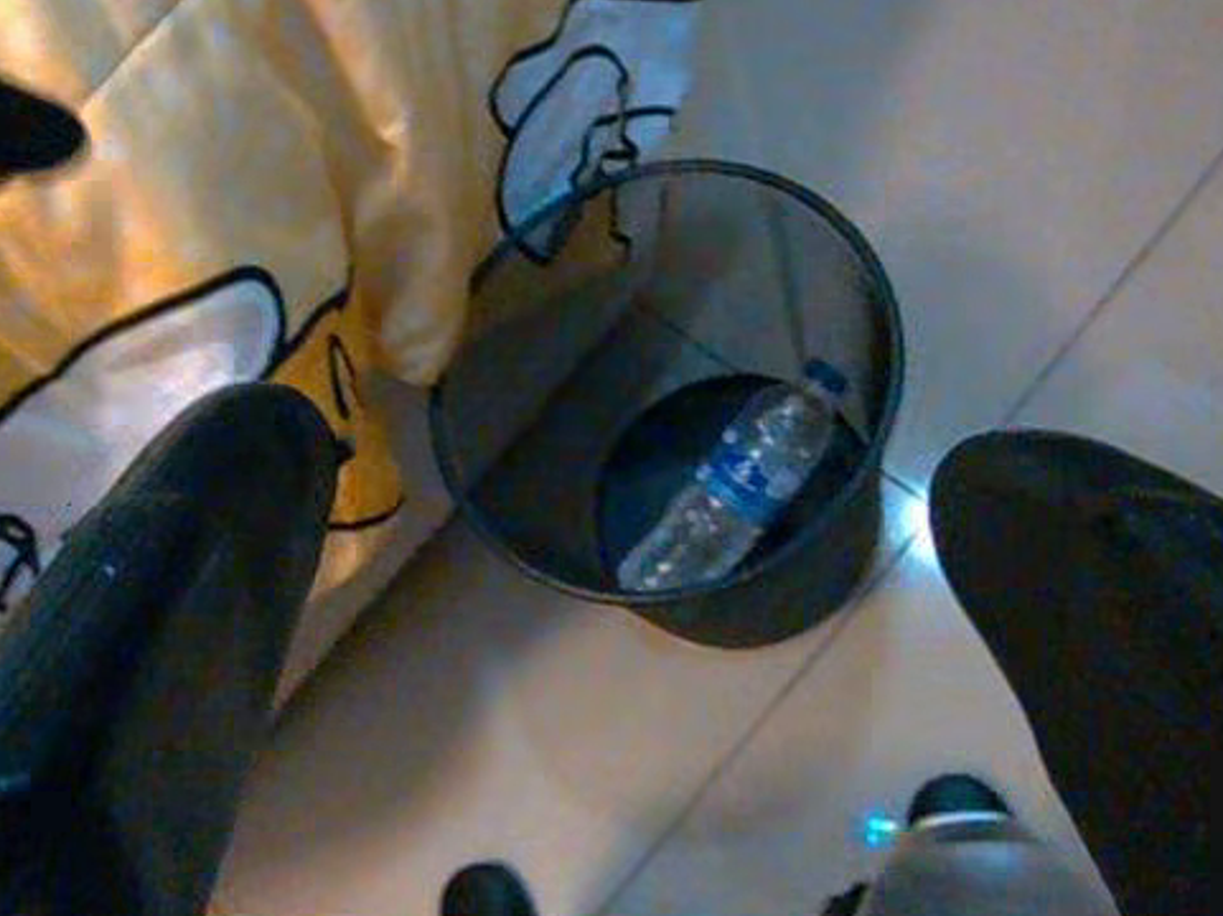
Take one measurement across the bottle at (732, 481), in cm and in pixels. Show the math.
Physical size ≈ 6.0 cm
Edges: (706, 461), (776, 516)
Apparent size = √((776 - 706)² + (516 - 461)²) = 89 px
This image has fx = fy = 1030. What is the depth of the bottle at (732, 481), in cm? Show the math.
Depth = focal length × physical size / apparent size = 1030 × 6.0 / 89 = 69.4 cm
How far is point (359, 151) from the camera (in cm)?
43.4
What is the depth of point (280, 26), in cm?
39.5
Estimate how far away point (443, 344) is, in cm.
49.6
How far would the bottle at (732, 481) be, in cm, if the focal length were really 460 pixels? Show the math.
Depth = focal length × physical size / apparent size = 460 × 6.0 / 89 = 31.0 cm
